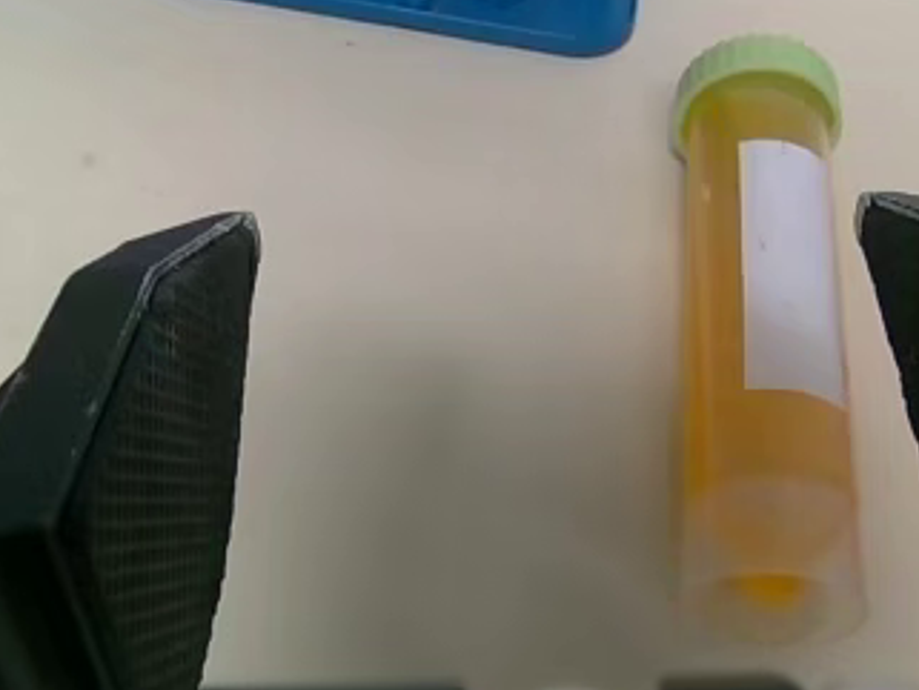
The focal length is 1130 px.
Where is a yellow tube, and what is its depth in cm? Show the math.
Position in the image: (765, 430)
Opposite edges: (684, 343), (838, 335)
Span in the image = √((838 - 684)² + (343 - 335)²) = 154 px
Real span ≈ 2.7 cm
Depth = focal length × real span / span in the image = 1130 × 2.7 / 154 = 19.8 cm
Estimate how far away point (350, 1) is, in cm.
26.2
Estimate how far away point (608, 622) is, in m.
0.18
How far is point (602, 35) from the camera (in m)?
0.27
